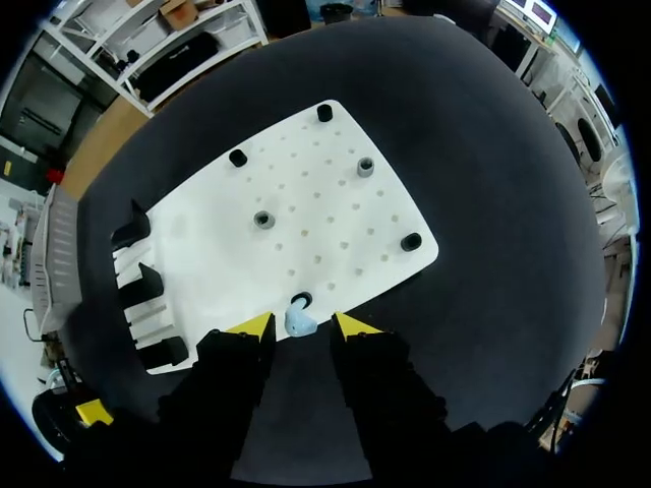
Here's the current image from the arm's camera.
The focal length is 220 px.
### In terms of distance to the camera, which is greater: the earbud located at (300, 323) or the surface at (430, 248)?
surface at (430, 248)

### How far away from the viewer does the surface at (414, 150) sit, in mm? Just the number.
151

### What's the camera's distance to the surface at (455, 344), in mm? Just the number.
121

